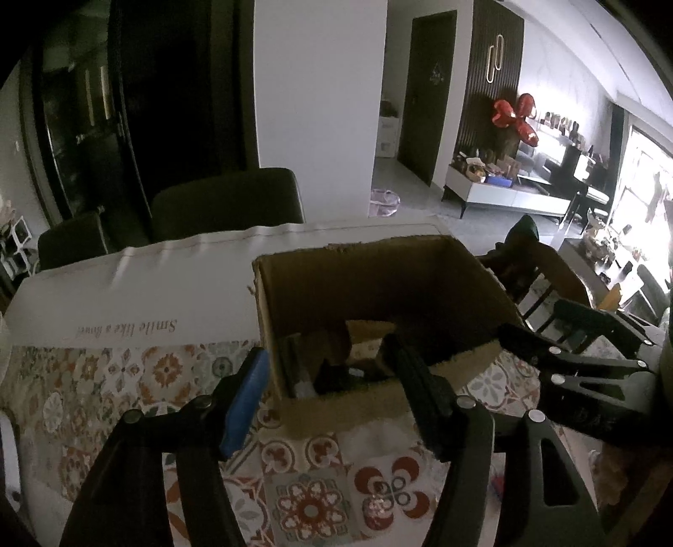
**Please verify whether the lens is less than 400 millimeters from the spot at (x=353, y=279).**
Yes

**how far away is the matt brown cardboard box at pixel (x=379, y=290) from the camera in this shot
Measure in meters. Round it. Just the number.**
0.32

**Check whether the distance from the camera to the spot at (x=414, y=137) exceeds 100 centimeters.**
Yes

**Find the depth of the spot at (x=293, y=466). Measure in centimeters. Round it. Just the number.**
24

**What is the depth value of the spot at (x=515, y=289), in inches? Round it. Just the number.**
23

